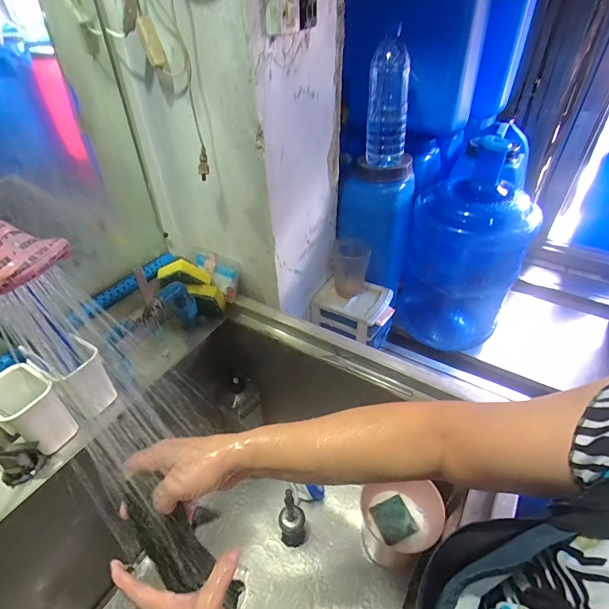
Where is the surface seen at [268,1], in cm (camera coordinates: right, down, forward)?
(-4.4, -37.6, 46.8)

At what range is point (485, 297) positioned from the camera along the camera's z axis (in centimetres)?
91.9

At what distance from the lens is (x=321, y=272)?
0.913 metres

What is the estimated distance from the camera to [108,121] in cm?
73.3

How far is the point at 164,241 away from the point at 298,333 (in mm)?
346

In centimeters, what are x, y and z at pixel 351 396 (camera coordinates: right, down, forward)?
(14.3, 28.2, 114.8)

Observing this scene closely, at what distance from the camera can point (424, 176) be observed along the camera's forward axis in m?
0.979

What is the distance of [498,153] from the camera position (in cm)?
77.5

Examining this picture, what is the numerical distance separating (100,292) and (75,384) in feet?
0.634

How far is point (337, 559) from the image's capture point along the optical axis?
80.3 cm

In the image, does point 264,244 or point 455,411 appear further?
point 264,244

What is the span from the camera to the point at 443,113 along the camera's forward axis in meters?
0.951

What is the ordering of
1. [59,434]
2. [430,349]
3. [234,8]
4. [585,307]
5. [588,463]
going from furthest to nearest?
[585,307] > [430,349] > [59,434] > [234,8] > [588,463]

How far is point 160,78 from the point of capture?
1.971ft

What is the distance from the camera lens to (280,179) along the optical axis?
65.2 cm

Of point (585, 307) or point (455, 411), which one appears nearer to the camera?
point (455, 411)

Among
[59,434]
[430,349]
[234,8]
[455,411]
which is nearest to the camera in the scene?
[455,411]

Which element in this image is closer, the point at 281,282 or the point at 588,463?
the point at 588,463

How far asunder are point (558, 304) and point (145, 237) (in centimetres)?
121.1

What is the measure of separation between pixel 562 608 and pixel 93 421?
630 mm

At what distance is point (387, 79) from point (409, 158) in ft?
0.604

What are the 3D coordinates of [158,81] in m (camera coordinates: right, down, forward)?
(-0.235, -0.359, 0.607)

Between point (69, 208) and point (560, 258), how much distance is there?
1.509m
